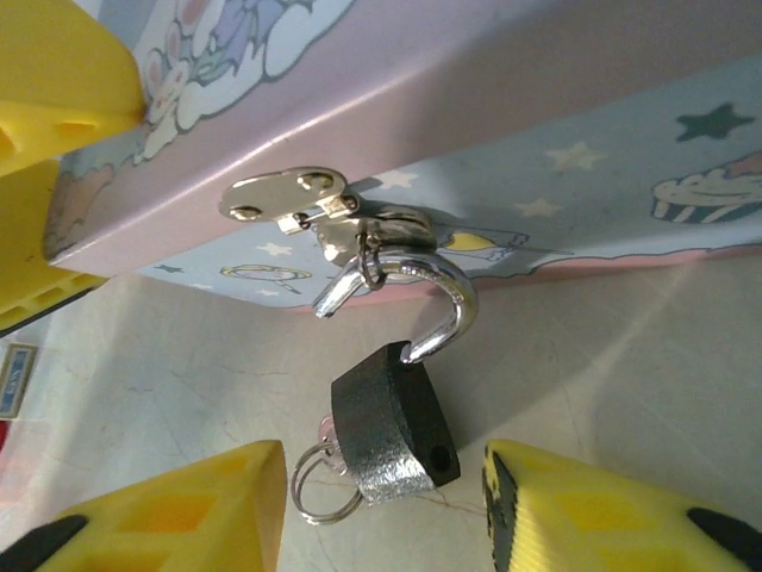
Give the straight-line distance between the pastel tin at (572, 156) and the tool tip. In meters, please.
0.066
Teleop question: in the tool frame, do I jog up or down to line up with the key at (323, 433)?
down
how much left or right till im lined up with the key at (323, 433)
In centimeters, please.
left 1.7
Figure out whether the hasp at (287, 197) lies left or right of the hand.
left
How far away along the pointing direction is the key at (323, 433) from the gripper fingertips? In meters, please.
0.037
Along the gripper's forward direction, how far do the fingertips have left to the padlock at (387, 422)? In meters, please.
0.007
